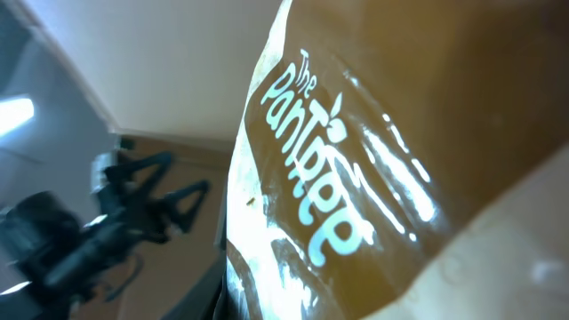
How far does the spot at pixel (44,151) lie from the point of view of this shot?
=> 1271 mm.
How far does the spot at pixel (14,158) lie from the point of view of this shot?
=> 1237 mm.
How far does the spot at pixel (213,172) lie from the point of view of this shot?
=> 1103 mm.
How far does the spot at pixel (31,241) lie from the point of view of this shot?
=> 319 mm.
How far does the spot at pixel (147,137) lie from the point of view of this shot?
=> 1138 mm.
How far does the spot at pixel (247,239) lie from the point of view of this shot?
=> 82 mm.
